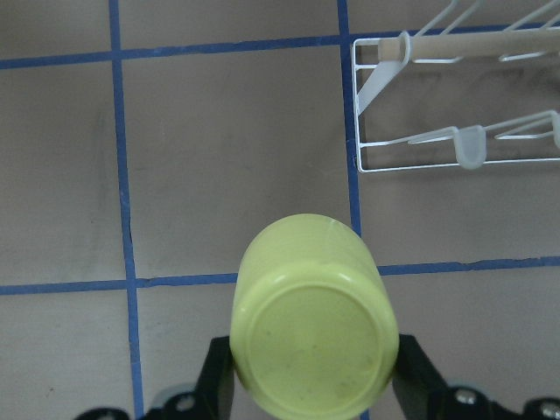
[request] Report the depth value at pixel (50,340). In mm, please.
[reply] ~434 millimetres
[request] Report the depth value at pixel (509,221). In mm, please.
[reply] ~417 millimetres
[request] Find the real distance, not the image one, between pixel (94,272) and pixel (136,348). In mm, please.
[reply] ~92 millimetres
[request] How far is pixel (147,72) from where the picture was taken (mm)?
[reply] ~423 millimetres
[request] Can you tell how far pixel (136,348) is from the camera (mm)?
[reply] ~432 millimetres
